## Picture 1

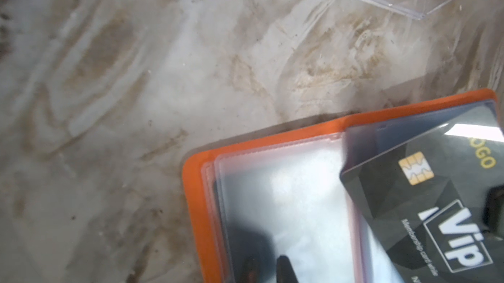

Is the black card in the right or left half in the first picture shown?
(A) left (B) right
B
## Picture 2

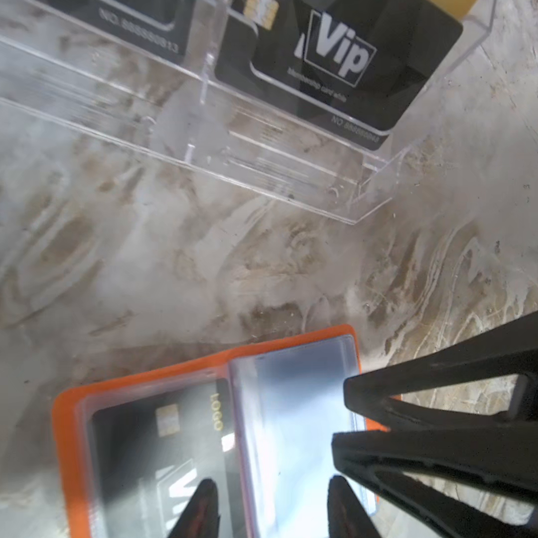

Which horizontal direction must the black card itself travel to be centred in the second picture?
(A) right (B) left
A
